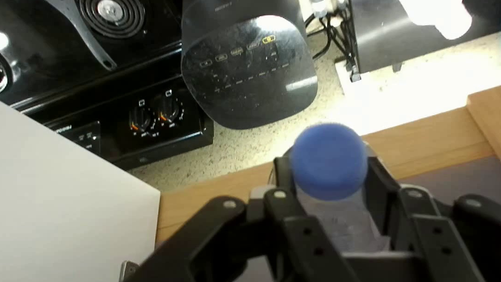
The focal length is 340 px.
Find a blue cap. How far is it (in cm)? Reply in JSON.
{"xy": [328, 154], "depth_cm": 15.0}
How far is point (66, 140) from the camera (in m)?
0.341
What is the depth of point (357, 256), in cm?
9.7
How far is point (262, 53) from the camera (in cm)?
64.1
